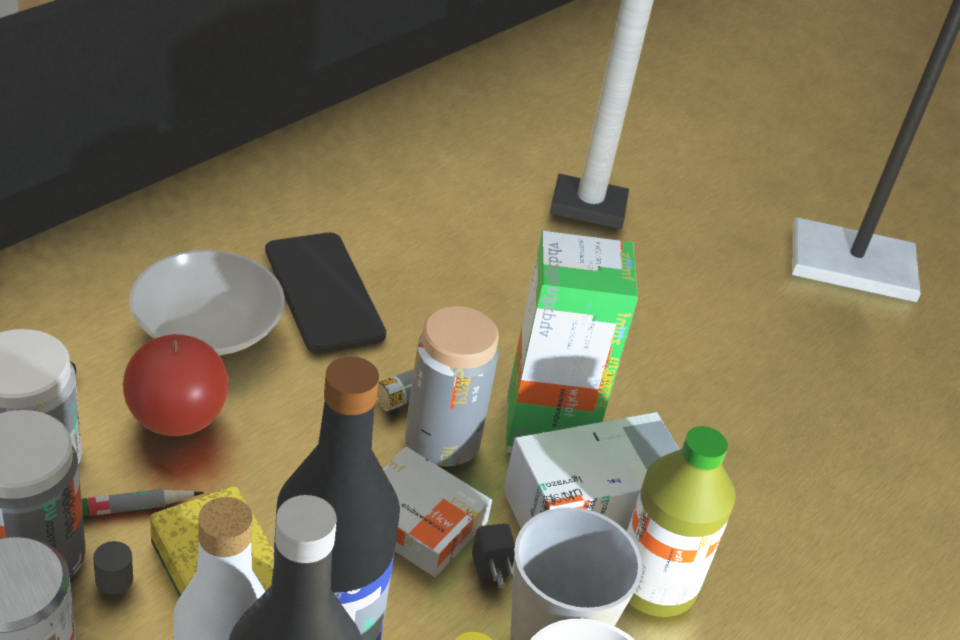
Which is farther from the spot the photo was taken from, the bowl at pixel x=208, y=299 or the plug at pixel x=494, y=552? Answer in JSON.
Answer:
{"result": "bowl"}
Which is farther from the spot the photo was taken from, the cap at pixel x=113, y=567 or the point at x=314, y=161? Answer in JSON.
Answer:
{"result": "point at x=314, y=161"}
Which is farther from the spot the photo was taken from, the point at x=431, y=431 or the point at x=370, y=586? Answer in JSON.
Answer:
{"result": "point at x=431, y=431"}
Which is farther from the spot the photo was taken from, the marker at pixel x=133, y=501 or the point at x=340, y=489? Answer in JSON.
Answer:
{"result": "marker at pixel x=133, y=501"}
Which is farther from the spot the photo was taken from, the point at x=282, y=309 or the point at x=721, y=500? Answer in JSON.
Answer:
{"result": "point at x=282, y=309"}
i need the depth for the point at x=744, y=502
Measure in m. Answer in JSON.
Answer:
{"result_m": 1.144}
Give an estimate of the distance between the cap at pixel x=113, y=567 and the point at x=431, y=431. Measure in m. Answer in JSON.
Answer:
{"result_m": 0.268}
